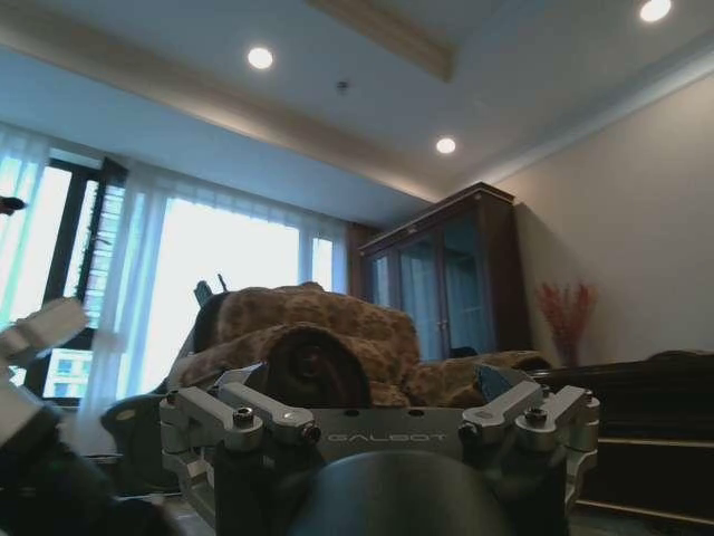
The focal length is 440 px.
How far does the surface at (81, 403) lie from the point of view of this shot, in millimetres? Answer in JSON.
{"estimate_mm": 2939}
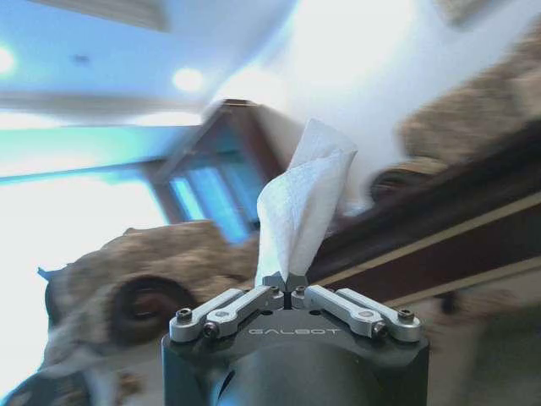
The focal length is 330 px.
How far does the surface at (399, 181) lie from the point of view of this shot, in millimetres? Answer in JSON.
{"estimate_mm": 1668}
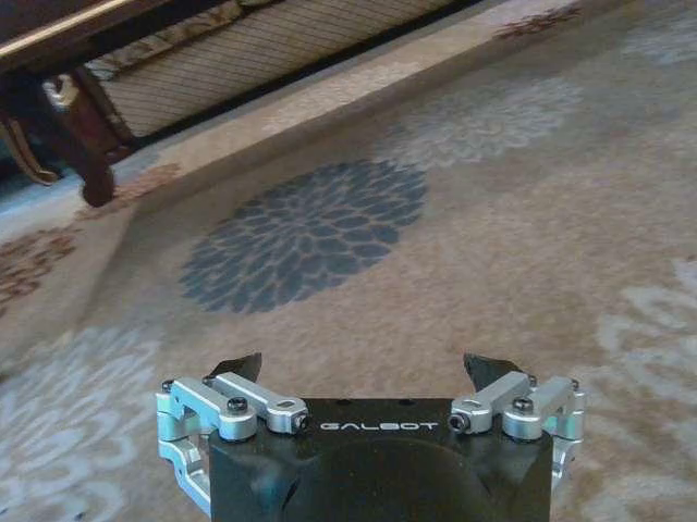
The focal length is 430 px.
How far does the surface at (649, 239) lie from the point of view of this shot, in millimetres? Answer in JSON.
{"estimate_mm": 364}
